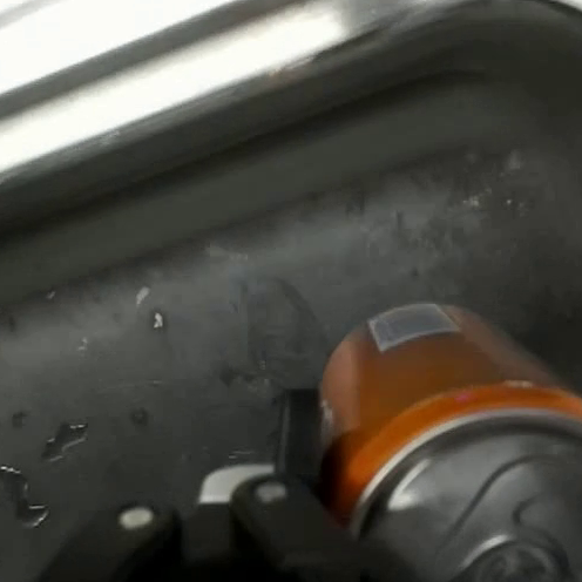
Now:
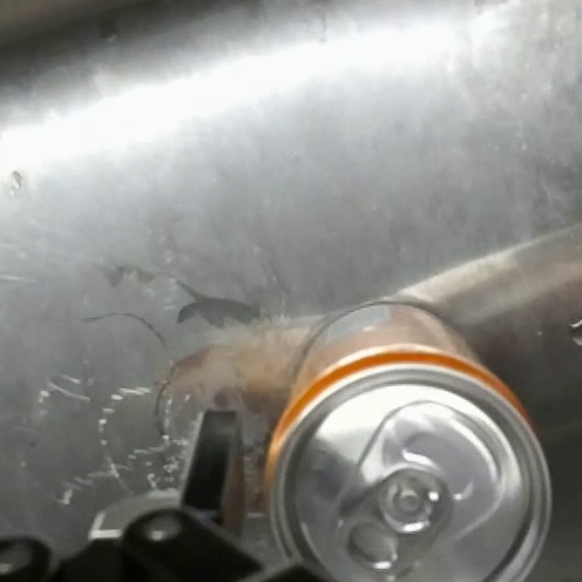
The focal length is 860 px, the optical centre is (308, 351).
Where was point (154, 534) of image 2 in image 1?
on the gripper
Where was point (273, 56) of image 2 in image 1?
[328, 230]
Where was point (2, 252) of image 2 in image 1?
[150, 366]
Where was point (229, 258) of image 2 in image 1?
[303, 363]
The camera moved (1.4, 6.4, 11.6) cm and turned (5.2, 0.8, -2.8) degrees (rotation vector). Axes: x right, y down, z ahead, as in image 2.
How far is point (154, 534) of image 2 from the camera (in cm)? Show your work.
Same point in image 1: it moves with the camera, so can't triangulate
Depth by eye ~ 11.3 cm
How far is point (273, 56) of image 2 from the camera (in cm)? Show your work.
Same point in image 1: (328, 230)
Lens distortion: small
Corrected for the turn = (328, 230) rotated by (-5.2, -0.8, 2.8) degrees = (320, 310)
Parallax in y = 310 - 56 = 254 px
Pixels from centre = 310 - 351 = -41 px
Depth = (focal length * move down - pixels from centre * move ahead) / parallax = (860 * 6.4 - (-41) * 11.6) / 254 = (5504 - (-475.6)) / 254 = 5979.6 / 254 = 23.5 cm
